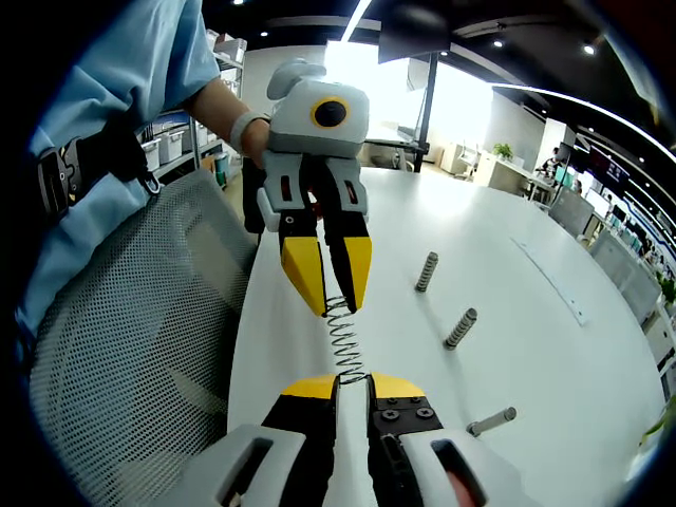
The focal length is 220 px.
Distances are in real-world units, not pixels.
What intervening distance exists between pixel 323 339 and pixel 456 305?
18.2cm

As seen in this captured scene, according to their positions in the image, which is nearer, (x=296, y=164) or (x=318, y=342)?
(x=296, y=164)

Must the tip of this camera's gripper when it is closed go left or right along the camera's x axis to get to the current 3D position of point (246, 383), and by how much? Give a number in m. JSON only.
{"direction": "left", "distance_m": 0.098}

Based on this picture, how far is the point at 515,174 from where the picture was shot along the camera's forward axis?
2.852 metres

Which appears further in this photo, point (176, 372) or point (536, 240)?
point (536, 240)

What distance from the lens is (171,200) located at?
0.651ft

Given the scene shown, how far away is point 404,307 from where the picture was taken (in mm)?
269

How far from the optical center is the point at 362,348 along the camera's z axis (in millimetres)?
222

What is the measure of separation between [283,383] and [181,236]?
0.682ft

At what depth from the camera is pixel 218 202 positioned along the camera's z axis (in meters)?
0.274

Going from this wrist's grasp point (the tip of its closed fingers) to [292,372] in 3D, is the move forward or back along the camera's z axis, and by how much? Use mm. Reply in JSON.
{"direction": "forward", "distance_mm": 68}

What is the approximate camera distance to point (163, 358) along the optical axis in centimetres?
14.4

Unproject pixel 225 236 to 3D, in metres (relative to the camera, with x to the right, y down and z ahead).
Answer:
(-0.180, -0.051, 0.294)

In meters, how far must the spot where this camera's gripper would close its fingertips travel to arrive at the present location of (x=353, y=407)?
0.076

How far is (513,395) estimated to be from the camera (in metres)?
0.175

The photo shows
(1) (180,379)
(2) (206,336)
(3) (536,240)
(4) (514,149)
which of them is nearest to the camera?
(1) (180,379)

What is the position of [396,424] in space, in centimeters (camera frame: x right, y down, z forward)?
(1.7, 5.5, 6.6)

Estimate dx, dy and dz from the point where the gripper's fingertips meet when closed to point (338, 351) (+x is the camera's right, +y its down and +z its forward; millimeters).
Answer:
(-13, 16, 84)

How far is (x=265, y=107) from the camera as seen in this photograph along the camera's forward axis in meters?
3.094

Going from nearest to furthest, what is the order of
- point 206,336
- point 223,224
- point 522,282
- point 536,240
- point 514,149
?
point 206,336, point 223,224, point 522,282, point 536,240, point 514,149

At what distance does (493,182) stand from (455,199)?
346.3cm

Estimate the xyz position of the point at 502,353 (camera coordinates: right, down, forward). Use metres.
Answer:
(0.193, 0.103, 0.220)

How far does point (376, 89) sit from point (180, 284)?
4.444 meters

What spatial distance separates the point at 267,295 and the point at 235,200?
233.8 centimetres

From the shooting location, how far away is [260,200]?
0.475 ft

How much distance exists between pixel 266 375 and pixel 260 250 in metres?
0.199

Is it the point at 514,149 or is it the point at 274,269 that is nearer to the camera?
the point at 274,269
